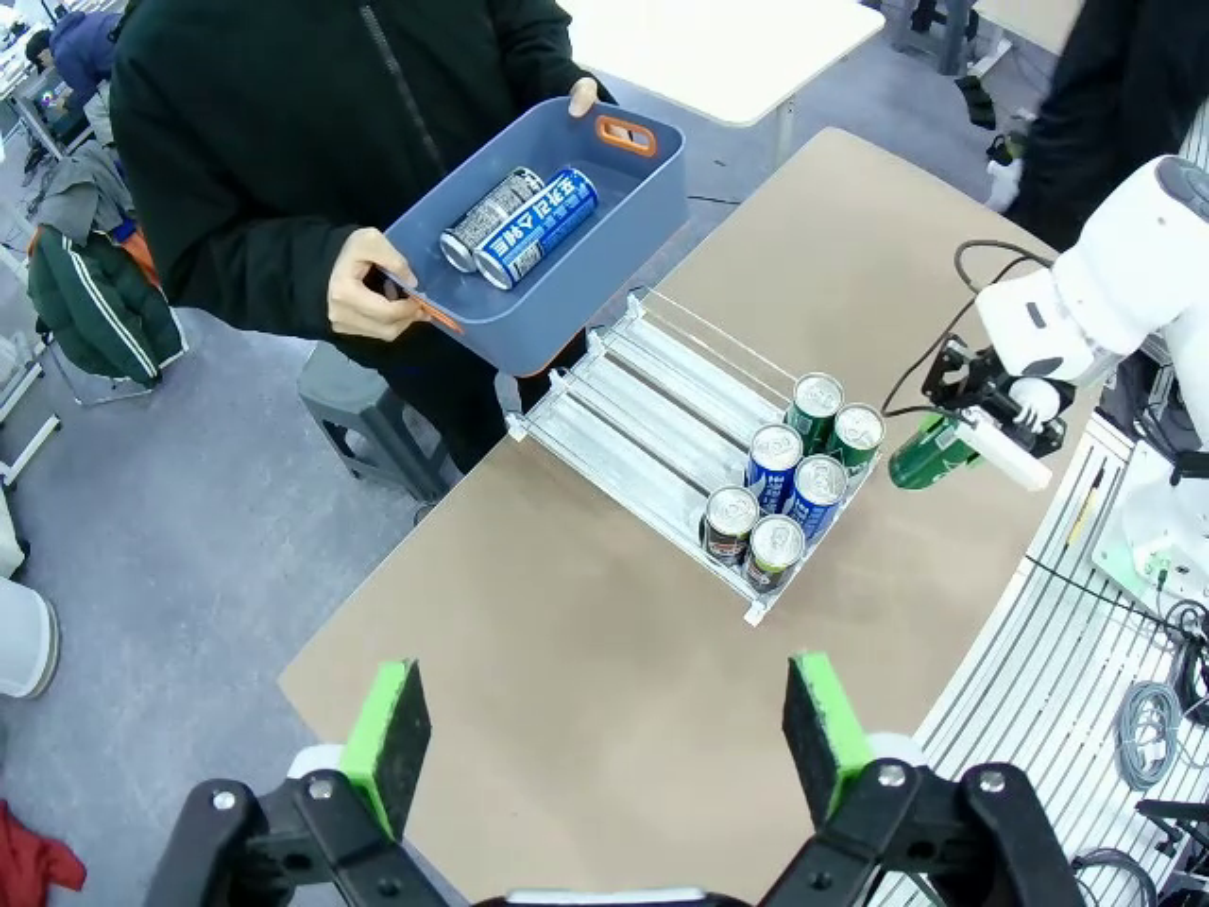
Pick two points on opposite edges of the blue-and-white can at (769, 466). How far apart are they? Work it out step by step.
Actual size: about 4.4 cm
Edges: (749, 460), (792, 474)
Apparent size = sqrt((792 - 749)^2 + (474 - 460)^2) = 45 px
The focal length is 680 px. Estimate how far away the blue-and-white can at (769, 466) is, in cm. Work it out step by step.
Depth = focal length * actual size / apparent size = 680 * 4.4 / 45 = 66.5 cm
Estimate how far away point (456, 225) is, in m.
0.652
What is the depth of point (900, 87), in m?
2.411
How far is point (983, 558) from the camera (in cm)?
70.8
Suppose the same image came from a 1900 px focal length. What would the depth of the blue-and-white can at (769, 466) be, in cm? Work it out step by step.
Depth = focal length * actual size / apparent size = 1900 * 4.4 / 45 = 185.8 cm
